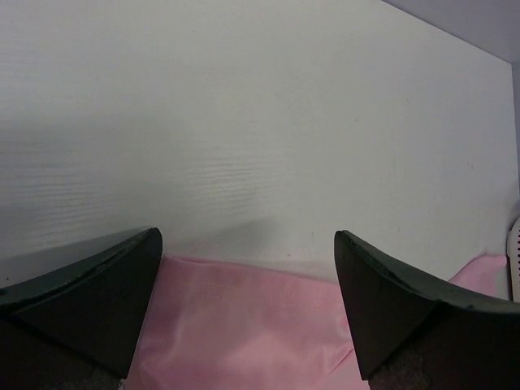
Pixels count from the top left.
- How far away from the viewer does the pink cloth located at (228, 327) sit? A rough figure will do.
- I'd estimate 18 centimetres.
- Is the pink cloth located at (228, 327) rightward of where the gripper currently is? Return a boolean.
- false
